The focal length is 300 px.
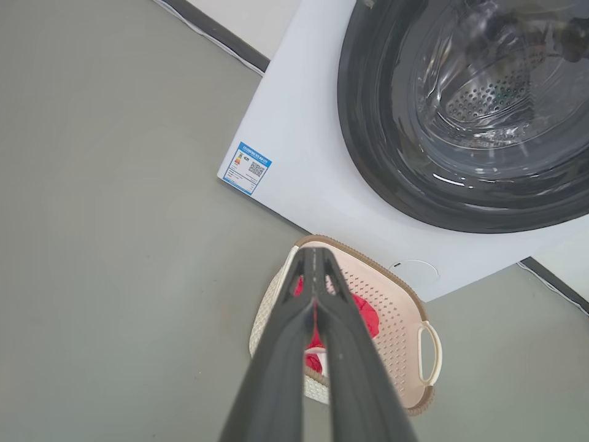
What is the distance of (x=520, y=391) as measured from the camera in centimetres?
78.7

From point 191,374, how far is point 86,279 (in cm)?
21.4

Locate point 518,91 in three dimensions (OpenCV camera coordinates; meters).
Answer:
(0.340, -0.197, 0.420)

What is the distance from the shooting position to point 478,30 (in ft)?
1.25

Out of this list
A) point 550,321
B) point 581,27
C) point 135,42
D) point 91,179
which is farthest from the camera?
point 550,321

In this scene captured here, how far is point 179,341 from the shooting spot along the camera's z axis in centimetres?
48.5

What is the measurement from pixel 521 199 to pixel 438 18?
0.32 meters

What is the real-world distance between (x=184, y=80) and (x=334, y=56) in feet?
1.80

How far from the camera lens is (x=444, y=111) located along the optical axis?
18.28 inches

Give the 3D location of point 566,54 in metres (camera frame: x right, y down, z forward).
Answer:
(0.375, -0.230, 0.367)

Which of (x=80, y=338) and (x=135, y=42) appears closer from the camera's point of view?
(x=80, y=338)

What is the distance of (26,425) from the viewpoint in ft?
1.18

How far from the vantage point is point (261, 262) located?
0.63 metres

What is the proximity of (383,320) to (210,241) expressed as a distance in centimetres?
38.5

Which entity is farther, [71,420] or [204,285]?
[204,285]

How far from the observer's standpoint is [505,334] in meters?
0.89

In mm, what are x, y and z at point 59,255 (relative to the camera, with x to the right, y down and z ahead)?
(-354, 52, 472)

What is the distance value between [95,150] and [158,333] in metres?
0.37

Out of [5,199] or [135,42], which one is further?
[135,42]

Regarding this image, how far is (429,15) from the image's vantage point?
0.37m

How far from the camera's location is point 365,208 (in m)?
0.61

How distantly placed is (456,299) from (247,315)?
25.43 inches

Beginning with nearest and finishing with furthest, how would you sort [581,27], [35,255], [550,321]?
[581,27] < [35,255] < [550,321]
